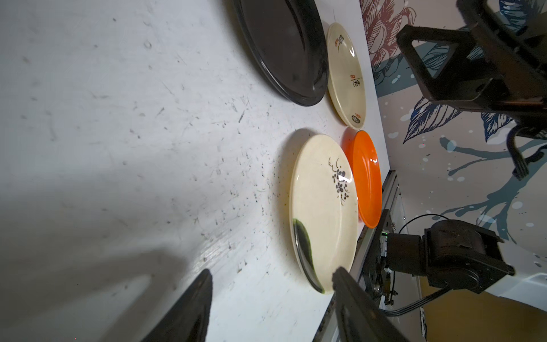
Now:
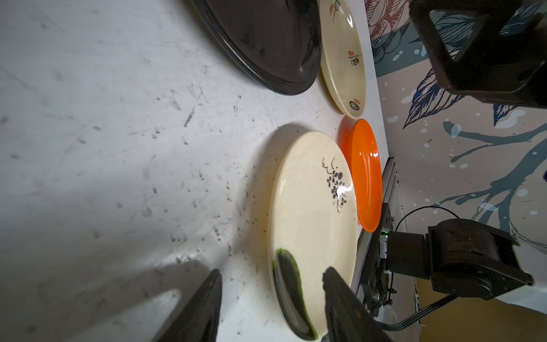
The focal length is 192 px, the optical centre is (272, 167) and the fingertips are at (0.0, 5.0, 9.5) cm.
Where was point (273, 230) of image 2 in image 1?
[291, 204]
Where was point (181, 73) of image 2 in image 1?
[238, 88]
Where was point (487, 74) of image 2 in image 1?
[456, 88]
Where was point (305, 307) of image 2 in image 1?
[315, 271]
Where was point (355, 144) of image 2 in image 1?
[356, 150]
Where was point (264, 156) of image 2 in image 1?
[285, 150]
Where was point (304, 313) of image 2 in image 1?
[314, 274]
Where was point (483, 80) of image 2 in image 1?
[453, 92]
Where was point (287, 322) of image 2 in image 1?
[304, 273]
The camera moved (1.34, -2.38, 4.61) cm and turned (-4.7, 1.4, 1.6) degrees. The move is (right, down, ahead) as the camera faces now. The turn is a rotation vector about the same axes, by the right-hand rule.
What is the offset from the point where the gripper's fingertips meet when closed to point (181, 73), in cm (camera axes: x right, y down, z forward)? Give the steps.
Same point in image 1: (238, 88)
Lens distortion: small
With the camera's turn undone = (238, 88) rotated by (4.7, -1.4, -1.6) degrees = (229, 70)
Parallax in x = 229 − 181 = 48 px
Pixels from centre = 229 − 272 = -43 px
Depth = (focal length × move right − pixels from centre × move ahead) / parallax = (192 × 1.34 − (-43) × 4.61) / 48 = (257.28 − (-198.23)) / 48 = 455.51 / 48 = 9.5 cm
Right of the camera ≈ -4.5 cm
Down from the camera ≈ -4.3 cm
From the fingertips = (right, down, depth) − fingertips = (-4.5, -4.3, 9.5) − (0.0, 5.0, 9.5) = (-4.5, -9.3, 0.0) cm
Between the fingers? no
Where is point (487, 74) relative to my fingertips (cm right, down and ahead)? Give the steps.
Same point in image 1: (456, 88)
Lens distortion: small
With the camera's turn undone = (456, 88) rotated by (4.7, -1.4, -1.6) degrees = (452, 66)
Parallax in x = 452 − 487 = -35 px
Pixels from centre = 452 − 272 = 180 px
Depth = (focal length × move right − pixels from centre × move ahead) / parallax = (192 × 1.34 − 180 × 4.61) / (-35) = (257.28 − 829.8) / (-35) = -572.52 / (-35) = 16.4 cm
Right of the camera ≈ 18.4 cm
Down from the camera ≈ -7.4 cm
From the fingertips = (right, down, depth) − fingertips = (18.4, -7.4, 16.4) − (0.0, 5.0, 9.5) = (18.4, -12.4, 6.9) cm
Between the fingers? no
